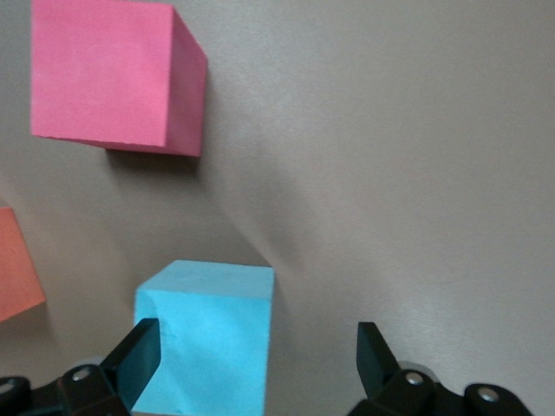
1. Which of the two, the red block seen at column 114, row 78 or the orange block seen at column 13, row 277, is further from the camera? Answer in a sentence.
As for the red block seen at column 114, row 78 and the orange block seen at column 13, row 277, the farther away is the orange block.
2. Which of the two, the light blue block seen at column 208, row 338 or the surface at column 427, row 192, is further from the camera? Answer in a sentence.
As for the light blue block seen at column 208, row 338 and the surface at column 427, row 192, the farther away is the surface at column 427, row 192.
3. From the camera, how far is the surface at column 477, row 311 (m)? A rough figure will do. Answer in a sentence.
The camera sees the surface at column 477, row 311 at a depth of 0.21 m.
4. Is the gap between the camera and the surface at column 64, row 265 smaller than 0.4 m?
Yes.
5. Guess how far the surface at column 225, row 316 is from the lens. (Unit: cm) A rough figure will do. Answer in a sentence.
The camera sees the surface at column 225, row 316 at a depth of 15 cm.
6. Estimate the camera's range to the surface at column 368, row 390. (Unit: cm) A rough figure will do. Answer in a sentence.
The camera sees the surface at column 368, row 390 at a depth of 13 cm.
